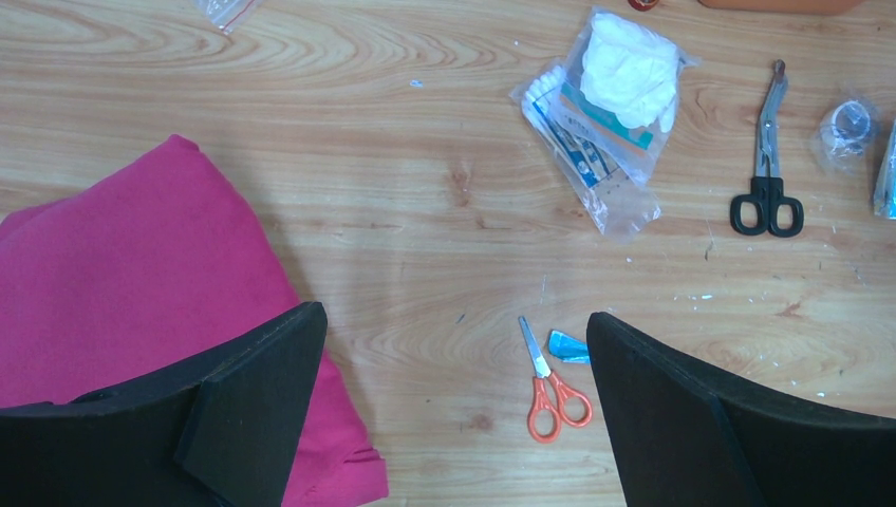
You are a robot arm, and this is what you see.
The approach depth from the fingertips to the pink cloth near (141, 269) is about 0.068 metres.
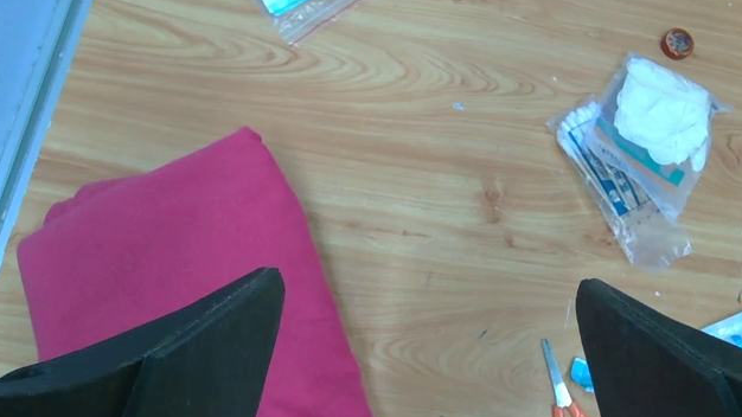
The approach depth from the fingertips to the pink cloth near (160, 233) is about 0.099 metres.
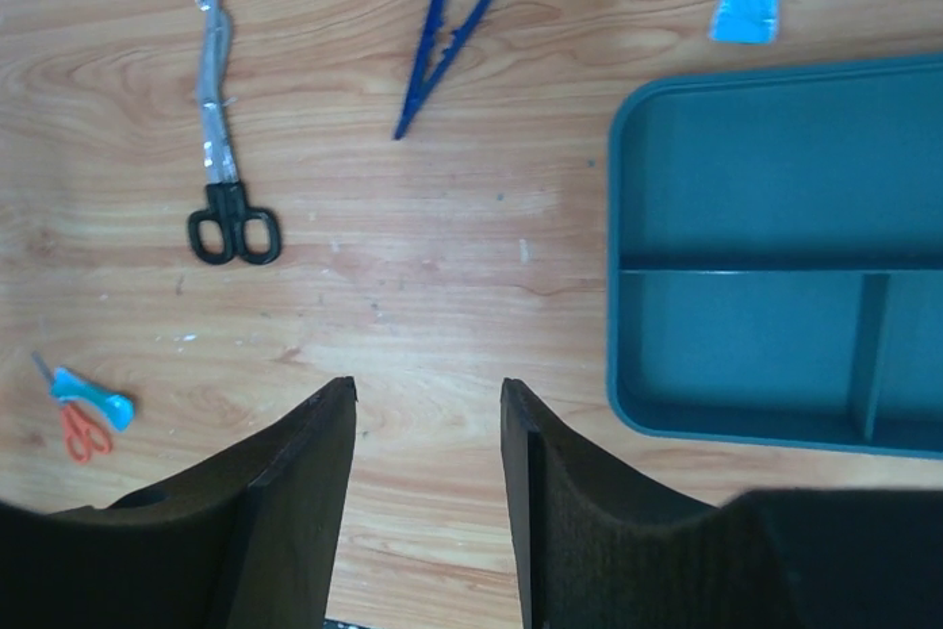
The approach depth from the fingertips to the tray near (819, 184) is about 0.118 metres.
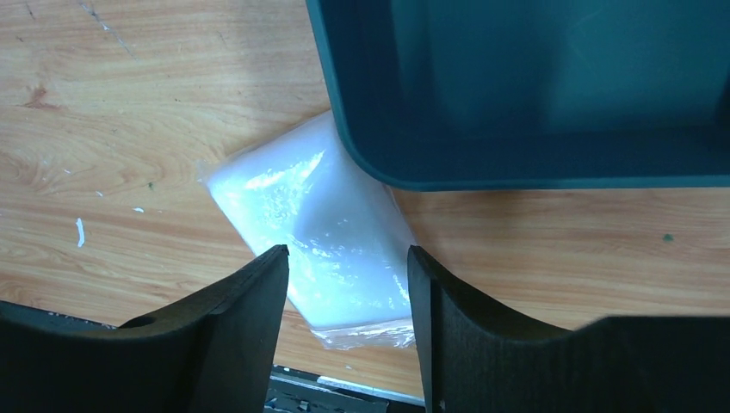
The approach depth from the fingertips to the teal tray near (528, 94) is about 0.021 metres.
